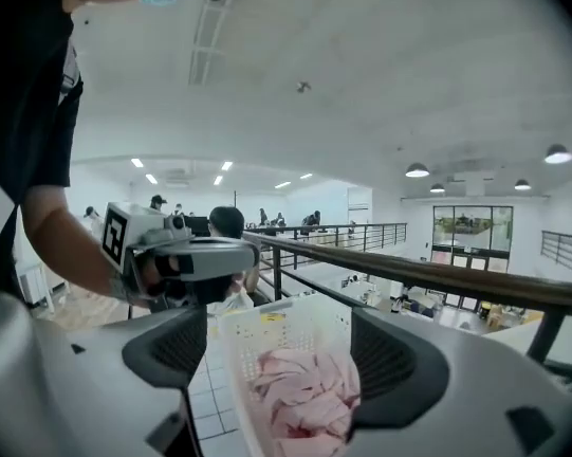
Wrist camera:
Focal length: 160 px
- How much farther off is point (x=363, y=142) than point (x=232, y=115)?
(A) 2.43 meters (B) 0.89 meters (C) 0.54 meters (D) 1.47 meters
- D
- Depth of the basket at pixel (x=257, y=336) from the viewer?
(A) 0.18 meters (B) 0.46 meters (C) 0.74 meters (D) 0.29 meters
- D
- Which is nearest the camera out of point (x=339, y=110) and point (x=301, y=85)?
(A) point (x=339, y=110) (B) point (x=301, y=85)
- B
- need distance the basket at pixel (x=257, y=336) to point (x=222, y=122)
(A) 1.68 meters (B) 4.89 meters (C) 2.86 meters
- C
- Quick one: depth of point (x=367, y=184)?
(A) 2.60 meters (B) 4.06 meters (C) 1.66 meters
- B
